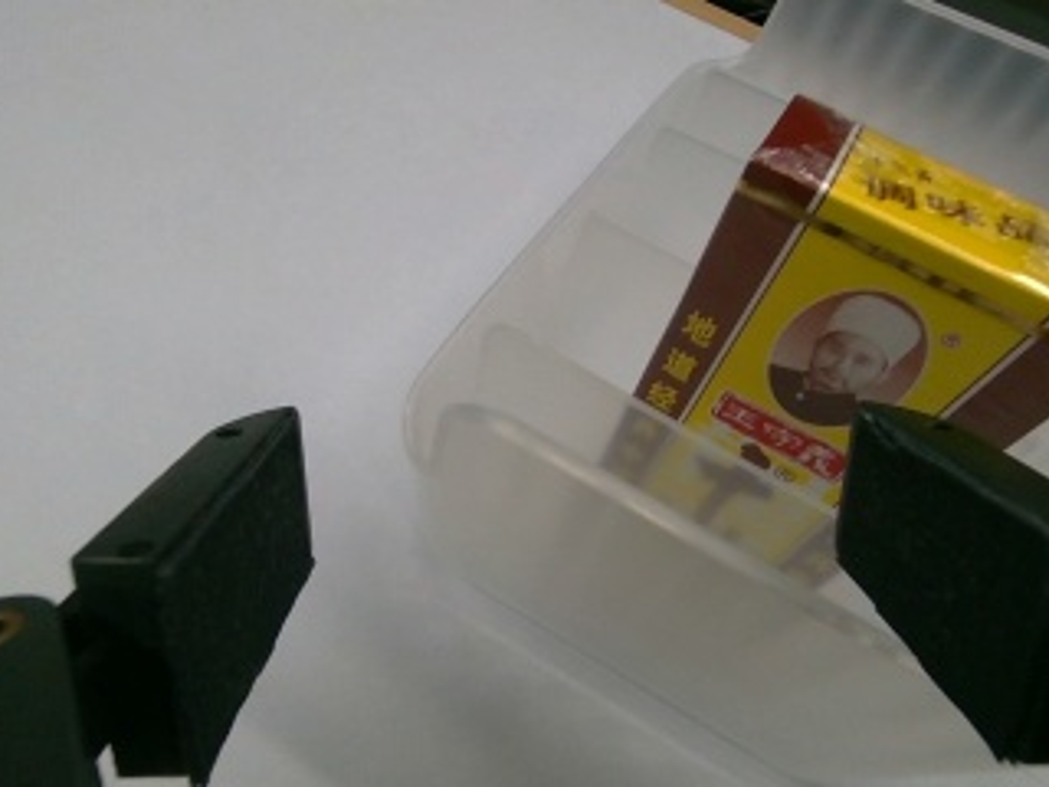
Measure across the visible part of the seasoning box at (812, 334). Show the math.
Physical size ≈ 6.5 cm
Edges: (695, 276), (1018, 437)
Size in pixels = √((1018 - 695)² + (437 - 276)²) = 361 px
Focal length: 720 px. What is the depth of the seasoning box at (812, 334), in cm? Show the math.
Depth = focal length · physical size / size in pixels = 720 · 6.5 / 361 = 13.0 cm
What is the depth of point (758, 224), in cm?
12.4
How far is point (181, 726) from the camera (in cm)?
6.4
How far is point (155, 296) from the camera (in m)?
0.23
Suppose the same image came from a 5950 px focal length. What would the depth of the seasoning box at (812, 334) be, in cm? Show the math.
Depth = focal length · physical size / size in pixels = 5950 · 6.5 / 361 = 107.1 cm
